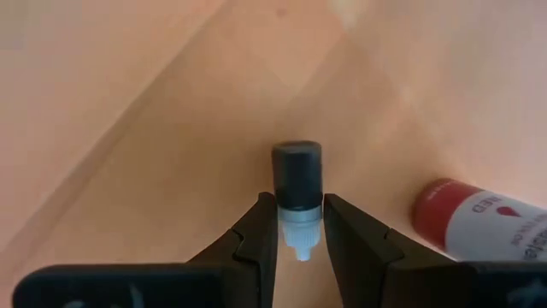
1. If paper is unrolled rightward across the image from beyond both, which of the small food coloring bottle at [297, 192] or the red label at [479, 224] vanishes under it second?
The red label.
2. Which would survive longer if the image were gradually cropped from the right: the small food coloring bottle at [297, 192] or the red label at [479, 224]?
The small food coloring bottle.
